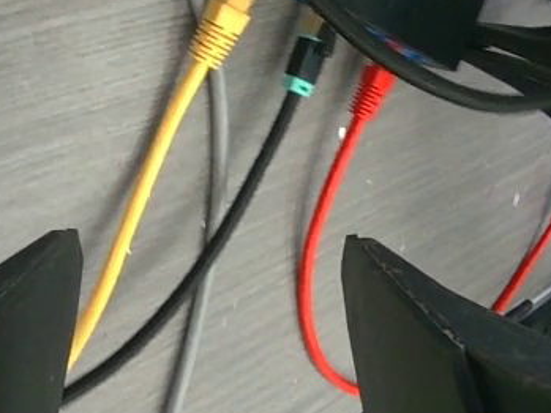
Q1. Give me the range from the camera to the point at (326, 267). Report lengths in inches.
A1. 13.6

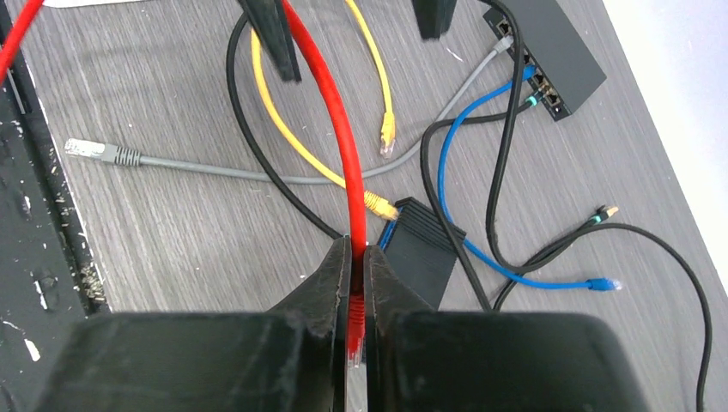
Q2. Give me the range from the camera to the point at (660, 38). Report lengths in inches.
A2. 20.8

